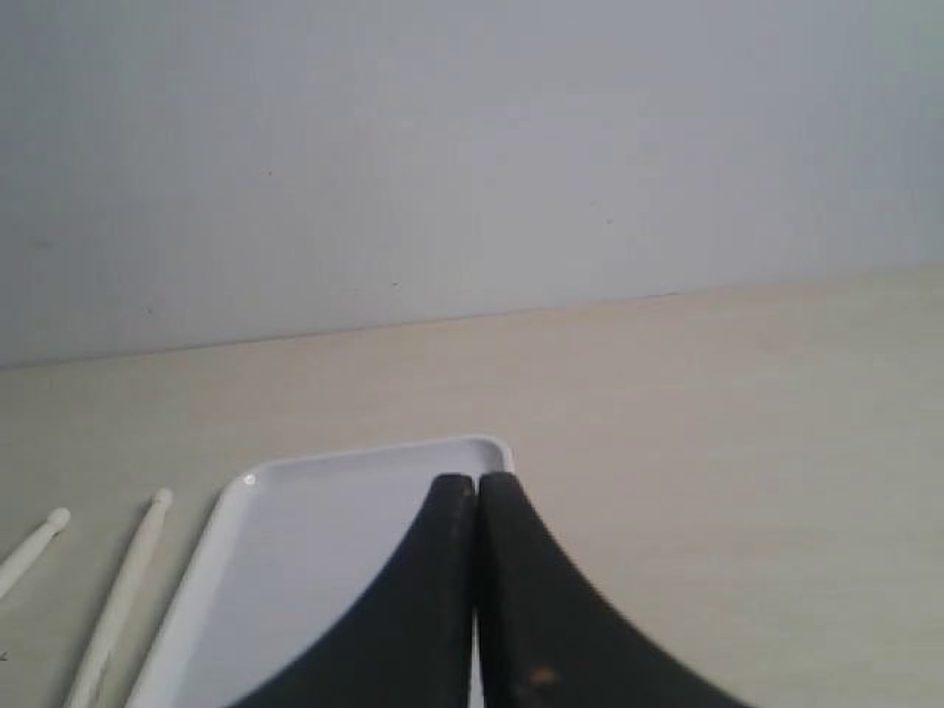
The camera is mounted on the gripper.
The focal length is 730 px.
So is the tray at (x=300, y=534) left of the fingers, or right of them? Left.
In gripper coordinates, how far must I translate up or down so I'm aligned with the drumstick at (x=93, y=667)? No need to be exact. Down: 22 centimeters.
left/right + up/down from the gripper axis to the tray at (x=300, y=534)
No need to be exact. Left: 10 centimeters, then down: 20 centimeters.
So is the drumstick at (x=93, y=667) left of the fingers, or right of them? Left.
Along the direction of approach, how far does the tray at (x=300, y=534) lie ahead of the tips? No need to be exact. 27 centimeters.
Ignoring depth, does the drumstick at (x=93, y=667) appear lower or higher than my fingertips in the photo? Lower.
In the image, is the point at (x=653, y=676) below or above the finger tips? Below.
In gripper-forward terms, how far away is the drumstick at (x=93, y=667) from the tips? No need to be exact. 19 centimeters.
